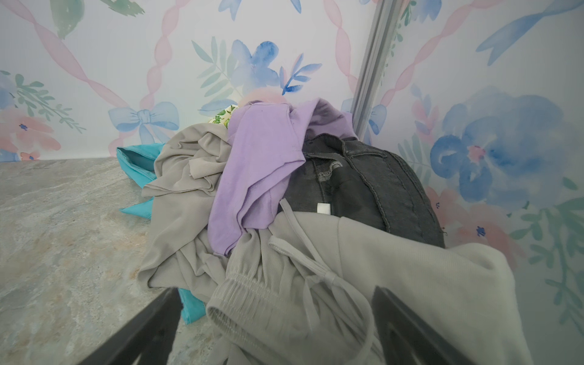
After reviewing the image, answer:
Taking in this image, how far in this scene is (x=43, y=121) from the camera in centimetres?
42.9

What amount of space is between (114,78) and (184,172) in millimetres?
285

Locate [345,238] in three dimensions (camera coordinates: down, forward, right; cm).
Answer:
(4.5, 17.1, 5.7)

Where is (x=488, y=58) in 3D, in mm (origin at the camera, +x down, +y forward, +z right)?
(-148, 261, 271)

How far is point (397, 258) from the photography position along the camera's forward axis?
0.152 metres

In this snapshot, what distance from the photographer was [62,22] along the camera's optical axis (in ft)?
1.160

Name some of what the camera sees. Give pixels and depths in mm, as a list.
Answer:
- drawstring [329,277]: 164 mm

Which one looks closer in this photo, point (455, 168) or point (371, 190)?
point (371, 190)

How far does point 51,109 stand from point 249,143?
45.9cm

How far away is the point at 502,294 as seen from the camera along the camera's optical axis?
12.4 centimetres

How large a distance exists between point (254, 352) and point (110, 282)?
217mm

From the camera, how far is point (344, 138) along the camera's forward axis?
40.0cm

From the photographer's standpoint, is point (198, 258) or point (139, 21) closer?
point (198, 258)

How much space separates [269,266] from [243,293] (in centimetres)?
3.2

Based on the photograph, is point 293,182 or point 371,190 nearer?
point 371,190

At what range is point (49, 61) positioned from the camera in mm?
379

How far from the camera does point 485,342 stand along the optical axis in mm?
124

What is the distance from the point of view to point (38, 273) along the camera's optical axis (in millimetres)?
260
